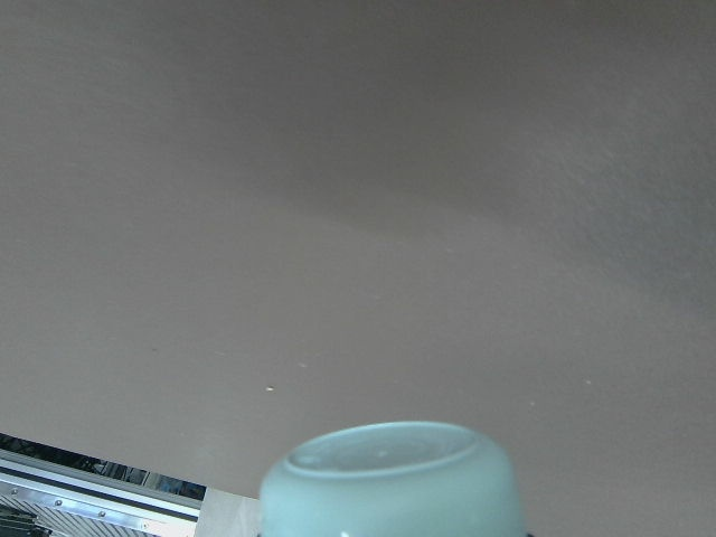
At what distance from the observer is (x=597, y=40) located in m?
0.10

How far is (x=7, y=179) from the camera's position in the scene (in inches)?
6.68

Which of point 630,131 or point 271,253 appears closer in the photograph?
point 630,131

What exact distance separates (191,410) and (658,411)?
9.67 inches

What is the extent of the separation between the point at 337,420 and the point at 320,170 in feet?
0.58

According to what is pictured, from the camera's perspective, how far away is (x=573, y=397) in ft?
0.73

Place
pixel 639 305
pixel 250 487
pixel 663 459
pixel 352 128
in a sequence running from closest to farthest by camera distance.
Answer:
pixel 352 128
pixel 639 305
pixel 663 459
pixel 250 487

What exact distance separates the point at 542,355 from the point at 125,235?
0.16 m

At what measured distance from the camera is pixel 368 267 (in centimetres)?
17.5

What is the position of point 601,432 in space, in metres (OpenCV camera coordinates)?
(0.114, 0.076, 0.244)

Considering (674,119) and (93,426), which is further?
(93,426)

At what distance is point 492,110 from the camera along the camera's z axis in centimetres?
12.0

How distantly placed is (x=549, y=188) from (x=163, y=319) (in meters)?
0.17

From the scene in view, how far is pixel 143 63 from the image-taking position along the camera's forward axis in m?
0.12

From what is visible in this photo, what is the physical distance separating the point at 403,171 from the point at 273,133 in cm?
3.6

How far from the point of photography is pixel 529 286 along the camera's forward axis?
16.8 centimetres

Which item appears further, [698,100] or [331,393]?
[331,393]

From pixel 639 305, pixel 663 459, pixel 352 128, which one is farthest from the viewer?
pixel 663 459

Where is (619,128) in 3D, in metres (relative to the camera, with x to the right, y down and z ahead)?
(0.059, -0.033, 0.118)

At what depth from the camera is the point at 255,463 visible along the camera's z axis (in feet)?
1.24

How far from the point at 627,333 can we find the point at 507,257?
58 millimetres

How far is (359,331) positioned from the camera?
0.21 metres

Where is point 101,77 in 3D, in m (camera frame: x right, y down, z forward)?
(-0.065, -0.049, 0.131)
